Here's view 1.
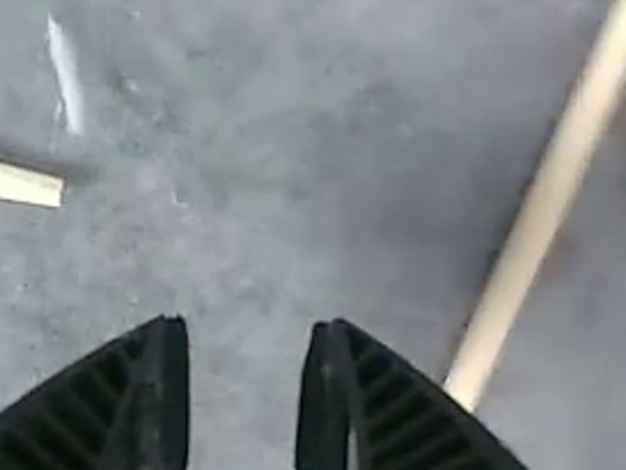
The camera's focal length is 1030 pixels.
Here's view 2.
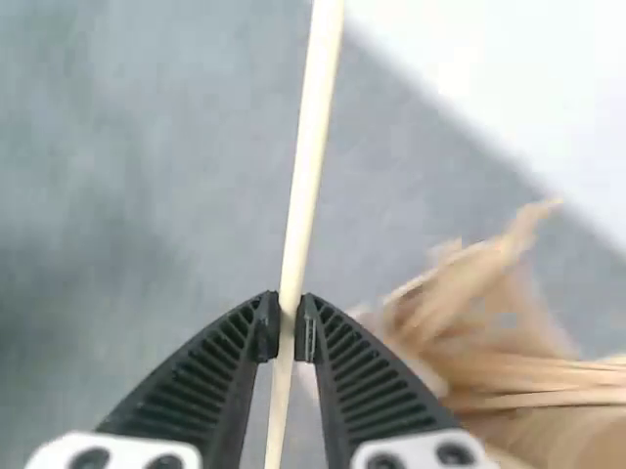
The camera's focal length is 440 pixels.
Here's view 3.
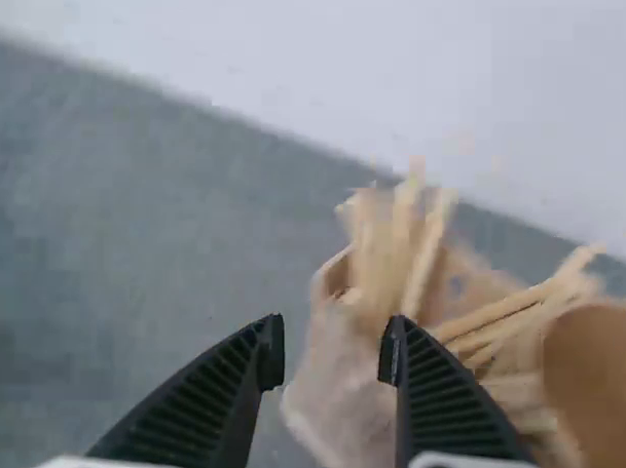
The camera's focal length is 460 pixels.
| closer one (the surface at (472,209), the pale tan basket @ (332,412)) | the pale tan basket @ (332,412) |
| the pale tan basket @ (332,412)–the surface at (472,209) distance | 252 millimeters |
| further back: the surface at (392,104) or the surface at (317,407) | the surface at (392,104) |
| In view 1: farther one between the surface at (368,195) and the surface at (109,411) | the surface at (368,195) |
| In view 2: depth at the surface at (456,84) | 401 millimeters |
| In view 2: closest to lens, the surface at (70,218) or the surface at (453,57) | the surface at (70,218) |
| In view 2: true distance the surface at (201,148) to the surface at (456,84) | 233 millimeters |
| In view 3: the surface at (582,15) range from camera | 314 millimeters |
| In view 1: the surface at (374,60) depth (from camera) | 150 millimeters |
